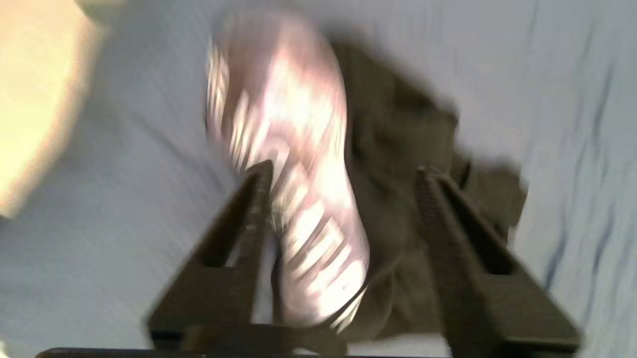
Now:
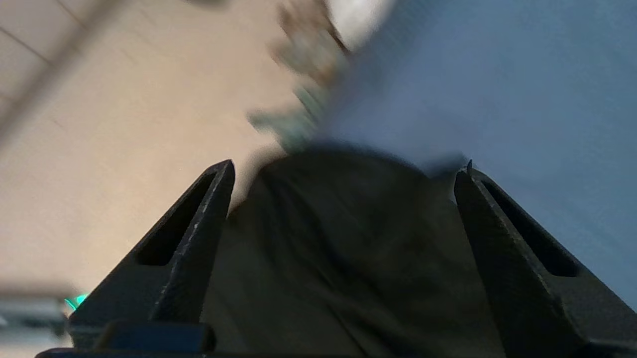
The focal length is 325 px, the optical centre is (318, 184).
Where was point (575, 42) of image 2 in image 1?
out of view
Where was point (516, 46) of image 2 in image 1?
out of view
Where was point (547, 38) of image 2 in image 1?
out of view
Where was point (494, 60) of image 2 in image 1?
out of view
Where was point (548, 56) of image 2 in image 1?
out of view
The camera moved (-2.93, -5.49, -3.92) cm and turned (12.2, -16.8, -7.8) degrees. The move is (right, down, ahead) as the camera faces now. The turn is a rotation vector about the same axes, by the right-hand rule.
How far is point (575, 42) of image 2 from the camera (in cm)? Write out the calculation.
Same point in image 1: out of view, so can't triangulate
Depth: about 37.5 cm
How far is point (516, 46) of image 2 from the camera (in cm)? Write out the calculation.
Same point in image 1: out of view, so can't triangulate
Depth: about 35.0 cm
